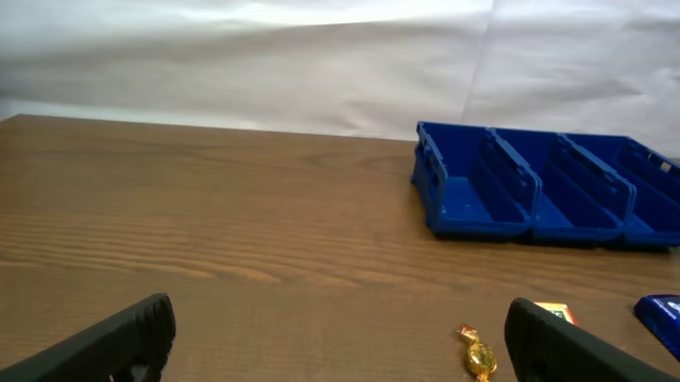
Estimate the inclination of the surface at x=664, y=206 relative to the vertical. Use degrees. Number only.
4
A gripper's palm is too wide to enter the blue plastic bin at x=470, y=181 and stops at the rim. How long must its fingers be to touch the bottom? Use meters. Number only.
0.077
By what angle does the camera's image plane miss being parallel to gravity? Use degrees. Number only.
33
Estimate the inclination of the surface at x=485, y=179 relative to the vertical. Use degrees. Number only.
2
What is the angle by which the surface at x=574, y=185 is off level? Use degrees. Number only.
82
